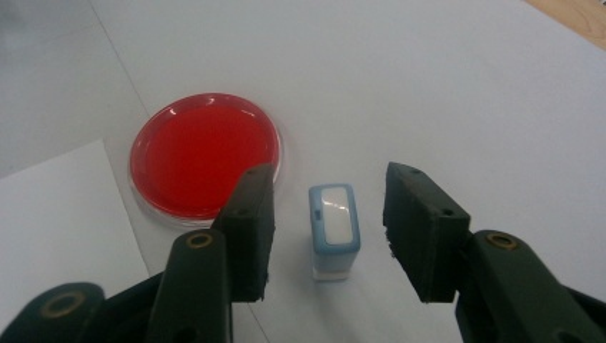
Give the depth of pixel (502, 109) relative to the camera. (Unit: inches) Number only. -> 7.6
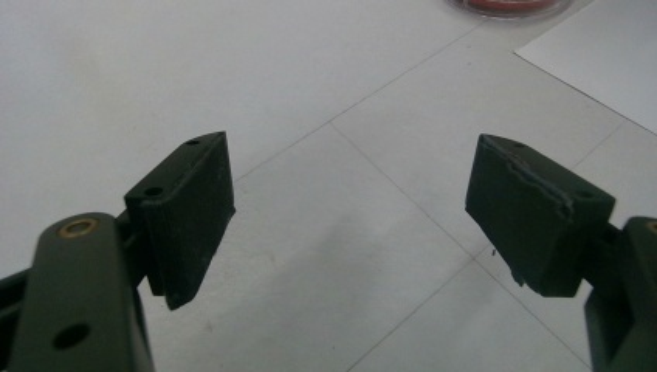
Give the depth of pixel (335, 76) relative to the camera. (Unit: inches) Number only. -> 7.2
